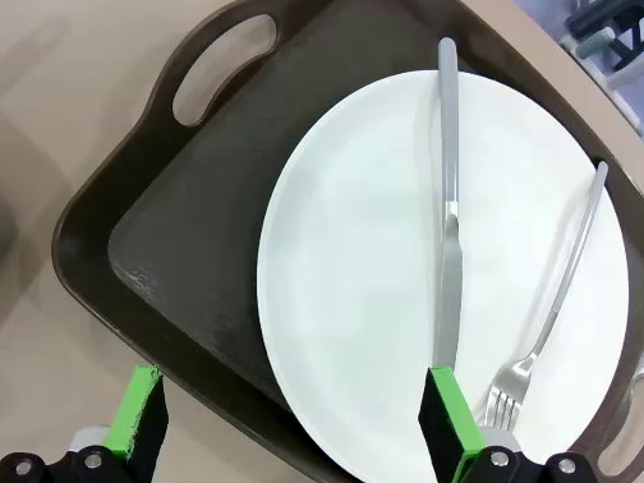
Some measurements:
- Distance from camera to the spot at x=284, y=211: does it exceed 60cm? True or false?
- false
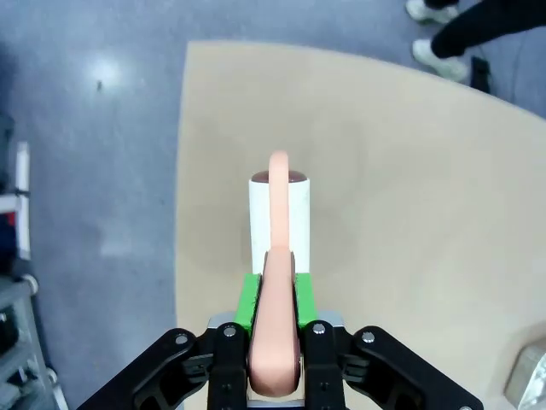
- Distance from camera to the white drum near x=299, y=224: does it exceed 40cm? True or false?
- false
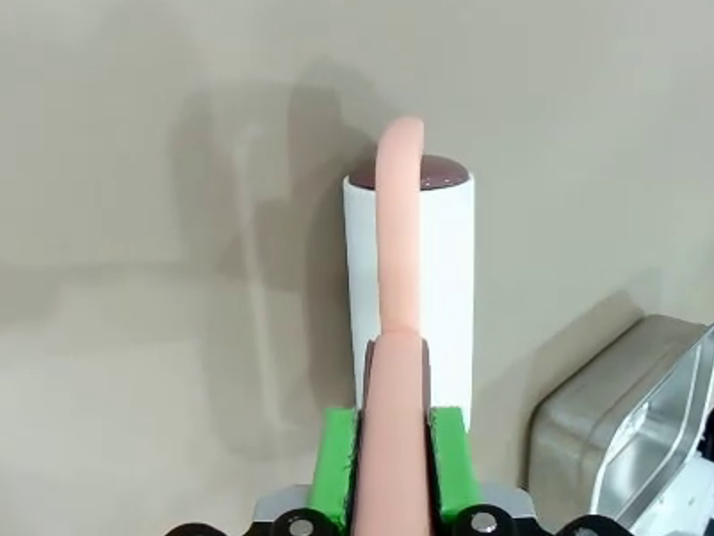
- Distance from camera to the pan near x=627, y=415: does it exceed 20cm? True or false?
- true
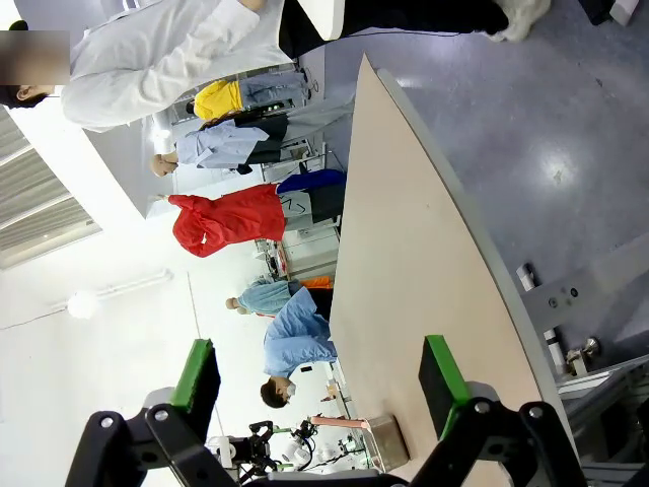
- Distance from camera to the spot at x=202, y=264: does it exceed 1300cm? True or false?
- false
